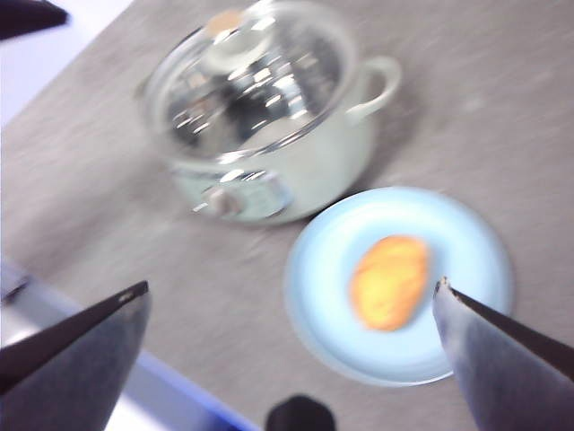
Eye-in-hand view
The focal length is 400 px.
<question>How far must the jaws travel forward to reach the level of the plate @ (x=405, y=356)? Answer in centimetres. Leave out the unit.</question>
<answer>17.7</answer>
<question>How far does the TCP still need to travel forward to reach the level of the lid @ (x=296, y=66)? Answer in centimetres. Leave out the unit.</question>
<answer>39.6</answer>
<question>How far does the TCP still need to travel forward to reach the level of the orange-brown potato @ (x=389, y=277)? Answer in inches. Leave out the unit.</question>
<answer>7.4</answer>
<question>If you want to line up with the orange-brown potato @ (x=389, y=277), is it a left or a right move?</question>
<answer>right</answer>
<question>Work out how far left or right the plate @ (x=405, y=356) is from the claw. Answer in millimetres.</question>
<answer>right by 100</answer>
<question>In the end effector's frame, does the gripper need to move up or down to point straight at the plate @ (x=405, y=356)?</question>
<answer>down</answer>
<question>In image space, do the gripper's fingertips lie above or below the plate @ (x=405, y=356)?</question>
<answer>above</answer>
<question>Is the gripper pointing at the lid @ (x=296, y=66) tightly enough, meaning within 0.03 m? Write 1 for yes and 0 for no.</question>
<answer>0</answer>
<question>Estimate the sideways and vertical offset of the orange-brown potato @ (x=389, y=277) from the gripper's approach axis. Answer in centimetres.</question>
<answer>right by 8.2 / down by 10.4</answer>
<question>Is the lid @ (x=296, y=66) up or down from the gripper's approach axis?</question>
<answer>up</answer>
